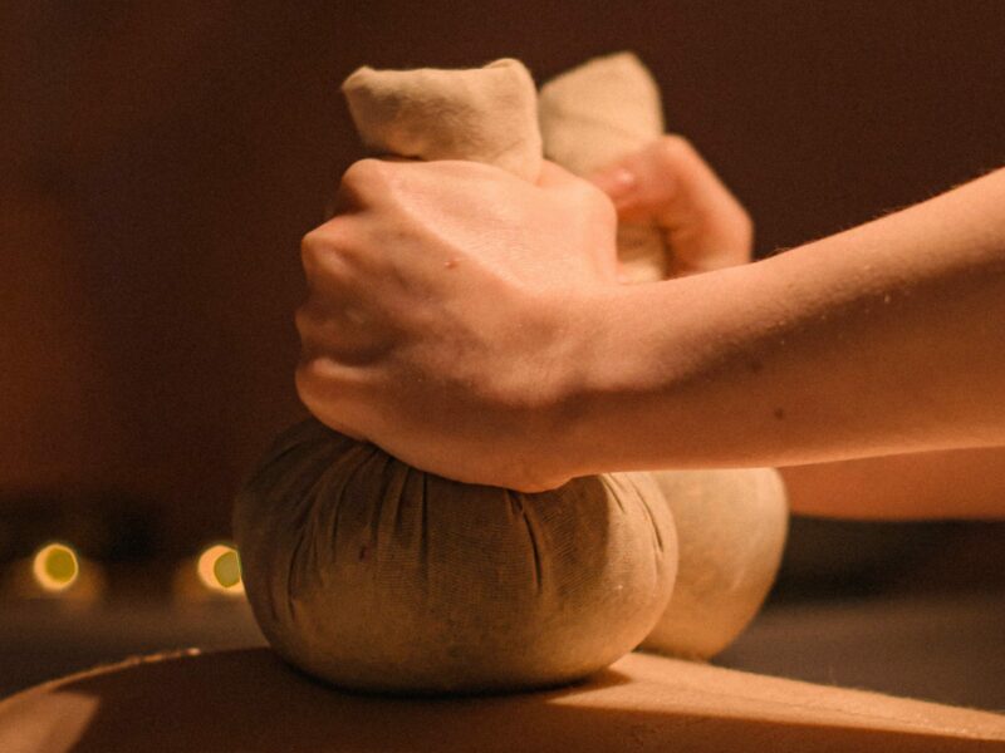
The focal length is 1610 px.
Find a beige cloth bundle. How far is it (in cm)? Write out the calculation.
Position in the image: (496, 547)
Endpoints: (486, 688), (516, 65)
Size in the image = √((516 − 486)² + (688 − 65)²) = 624 px
Real size ≈ 17.5 cm
Distance = focal length × real size / size in the image = 1610 × 17.5 / 624 = 45.2 cm
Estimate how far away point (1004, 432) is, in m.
0.372
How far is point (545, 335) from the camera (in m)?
0.413
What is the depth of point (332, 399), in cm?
44.7
